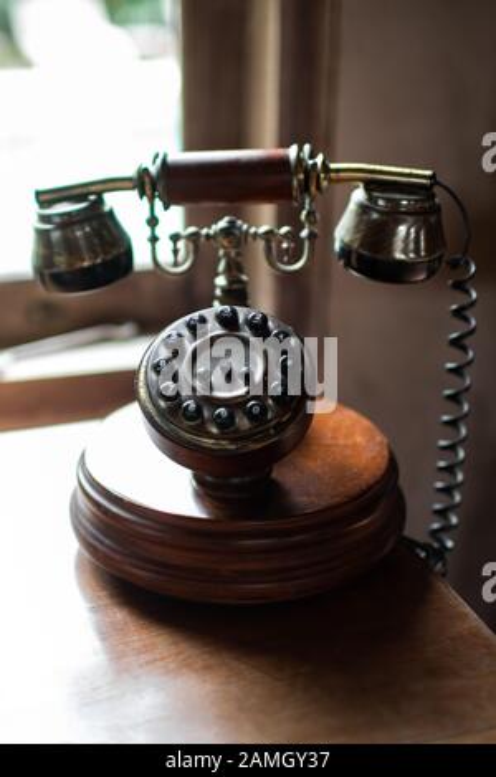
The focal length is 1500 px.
How far away from the viewer does the wooden handset handle sit in mm? 916 mm.
So is the round wooden base further from the camera than 400 mm, would you say? Yes.
Which is the more distant of the spot at (166, 37) and the antique telephone? The spot at (166, 37).
distance from camera to the brass rod @ (85, 189) in mm? 946 mm.
distance from camera to the spot at (495, 238) in mm? 1145 mm.
I'd like the distance from the camera to the spot at (291, 468). Report lengths in mm. 950 mm.
What's the camera's distance to the spot at (328, 620) in mm? 902 mm.
Tell me the distance between the spot at (328, 620) and the wooden handset handle @ (225, 176). Report lengths in mm. 277 mm.
